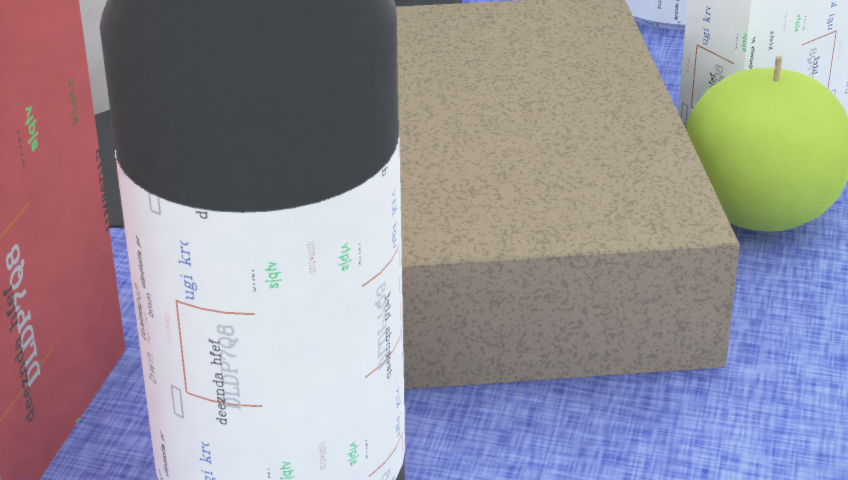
What's the camera depth reading for the box seen at <551, 201>?
[A] 0.596 m
[B] 1.022 m
-> [A] 0.596 m
What's the camera depth reading for the spot at pixel <768, 309>?
[A] 1.047 m
[B] 1.724 m
[C] 0.635 m
[D] 2.840 m
-> [C] 0.635 m
What's the camera depth reading for the spot at pixel <710, 31>?
[A] 0.701 m
[B] 1.032 m
-> [A] 0.701 m
What's the camera depth reading for the spot at pixel <205, 338>?
[A] 0.865 m
[B] 0.441 m
-> [B] 0.441 m
What's the camera depth reading for the spot at pixel <194, 184>?
[A] 0.292 m
[B] 0.414 m
-> [B] 0.414 m
What's the camera depth reading for the spot at pixel <125, 91>?
[A] 0.413 m
[B] 0.100 m
[C] 0.203 m
-> [A] 0.413 m
